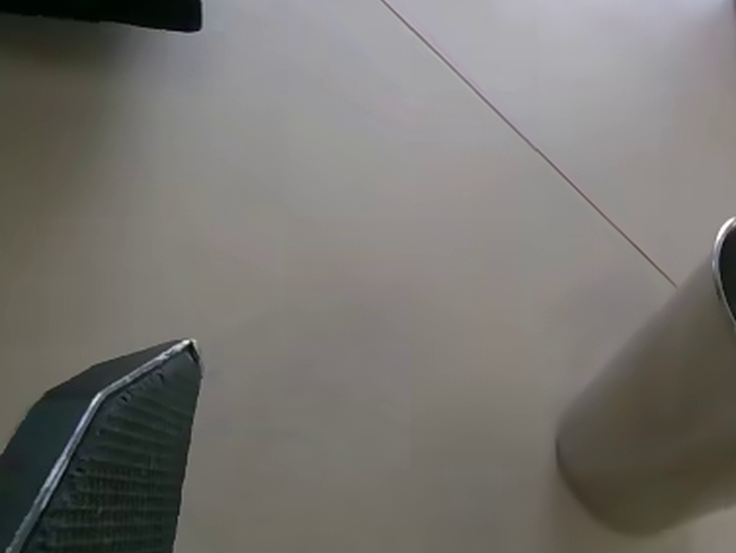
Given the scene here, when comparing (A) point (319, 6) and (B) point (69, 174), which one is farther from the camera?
(A) point (319, 6)

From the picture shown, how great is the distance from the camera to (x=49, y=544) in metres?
0.061

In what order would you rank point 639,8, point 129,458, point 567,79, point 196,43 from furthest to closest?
1. point 639,8
2. point 567,79
3. point 196,43
4. point 129,458

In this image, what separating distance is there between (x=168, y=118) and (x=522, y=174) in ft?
0.405

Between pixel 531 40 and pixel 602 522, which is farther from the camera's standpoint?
pixel 531 40

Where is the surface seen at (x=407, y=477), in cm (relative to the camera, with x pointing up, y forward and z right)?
(-5.0, 19.0, 1.0)

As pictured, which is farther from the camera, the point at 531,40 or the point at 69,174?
the point at 531,40

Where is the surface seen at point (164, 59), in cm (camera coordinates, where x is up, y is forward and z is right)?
(6.8, 24.8, -6.3)

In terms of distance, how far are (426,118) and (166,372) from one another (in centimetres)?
20.6

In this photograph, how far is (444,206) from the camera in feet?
0.836

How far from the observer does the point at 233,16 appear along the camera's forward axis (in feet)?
0.901

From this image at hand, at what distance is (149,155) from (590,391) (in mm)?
141

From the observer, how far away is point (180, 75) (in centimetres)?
24.6

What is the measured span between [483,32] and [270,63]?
0.347 feet

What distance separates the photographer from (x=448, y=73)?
0.301 metres

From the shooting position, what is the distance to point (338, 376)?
200 millimetres

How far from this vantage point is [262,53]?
10.53 inches

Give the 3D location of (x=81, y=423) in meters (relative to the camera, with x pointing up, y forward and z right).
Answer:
(-0.013, 0.070, -0.026)

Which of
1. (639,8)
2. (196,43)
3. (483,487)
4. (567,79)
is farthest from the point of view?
(639,8)

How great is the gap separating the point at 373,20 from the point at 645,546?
0.213m

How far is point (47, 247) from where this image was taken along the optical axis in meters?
0.194

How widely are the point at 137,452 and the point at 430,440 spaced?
12.8 centimetres

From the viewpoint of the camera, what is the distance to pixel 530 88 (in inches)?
12.39
